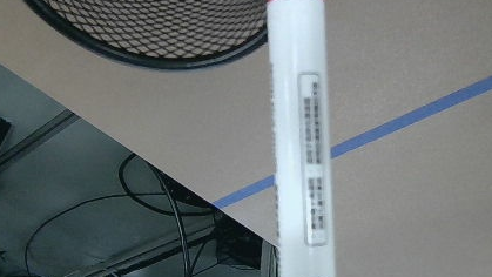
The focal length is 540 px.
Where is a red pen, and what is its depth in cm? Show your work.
Position in the image: (305, 198)
Edges: (277, 205), (331, 203)
Size in pixels = sqrt((331 - 277)**2 + (205 - 203)**2) = 54 px
Physical size ~ 1.3 cm
Distance from the camera = focal length * physical size / size in pixels = 540 * 1.3 / 54 = 13.0 cm
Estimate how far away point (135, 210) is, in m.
1.80
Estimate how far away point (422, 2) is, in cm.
27.6
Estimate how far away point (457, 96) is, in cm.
32.6
